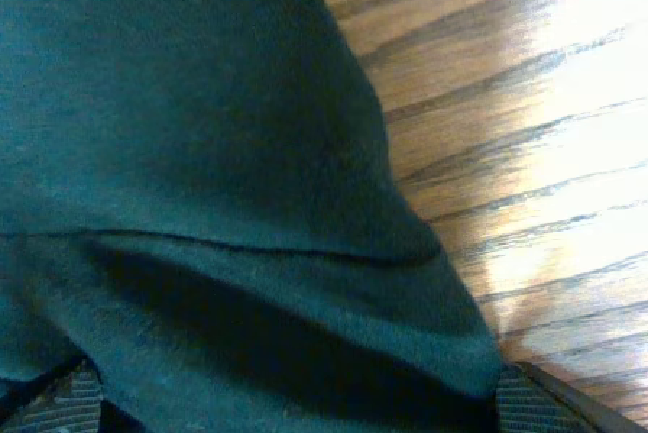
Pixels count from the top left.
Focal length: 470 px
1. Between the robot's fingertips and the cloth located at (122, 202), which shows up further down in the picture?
the robot's fingertips
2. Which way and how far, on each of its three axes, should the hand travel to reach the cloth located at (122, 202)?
left 3.0 centimetres, up 3.9 centimetres, forward 0.4 centimetres
